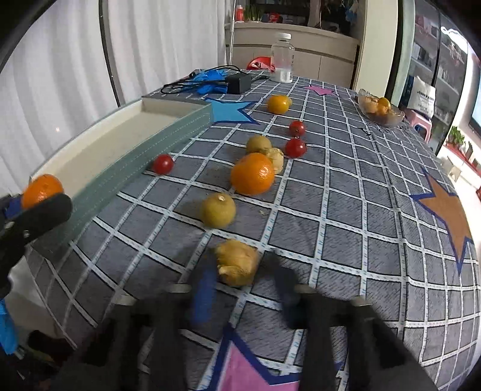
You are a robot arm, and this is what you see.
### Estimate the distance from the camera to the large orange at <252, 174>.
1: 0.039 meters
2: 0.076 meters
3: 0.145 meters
3: 0.145 meters

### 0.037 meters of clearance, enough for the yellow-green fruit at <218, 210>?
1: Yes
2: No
1: Yes

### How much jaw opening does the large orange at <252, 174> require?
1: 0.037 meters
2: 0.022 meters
1: 0.037 meters

